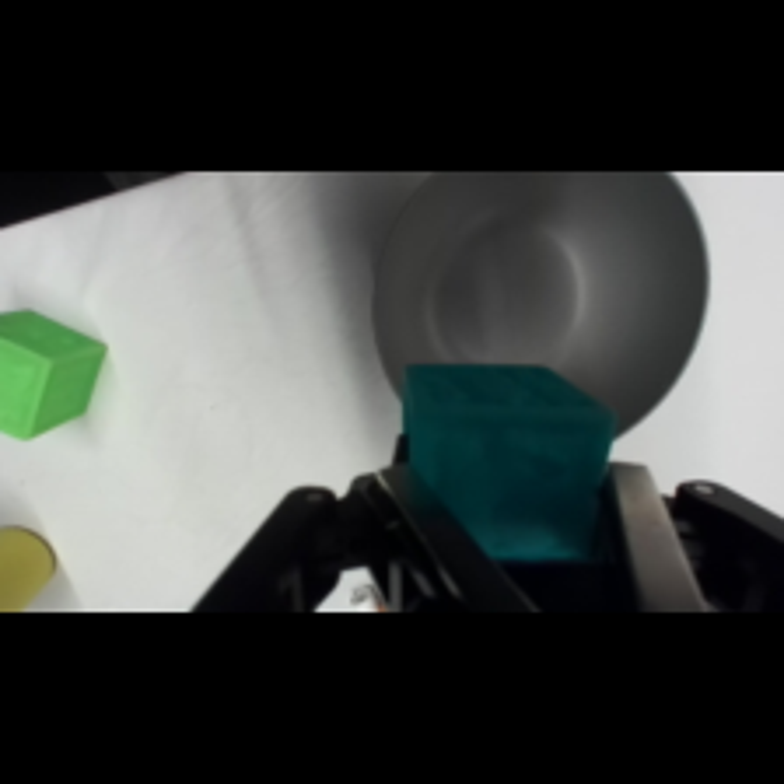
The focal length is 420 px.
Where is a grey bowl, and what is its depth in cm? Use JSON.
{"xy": [596, 278], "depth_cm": 26.9}
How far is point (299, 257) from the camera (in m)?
0.277
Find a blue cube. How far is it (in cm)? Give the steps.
Location: (519, 456)
Endpoints: (411, 465), (607, 465)
Span in pixels = 607 − 411 = 196 px
Physical span ≈ 5.0 cm
Depth = focal length × physical span / span in pixels = 420 × 5.0 / 196 = 10.7 cm
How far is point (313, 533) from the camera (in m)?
0.101
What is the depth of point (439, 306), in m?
0.280
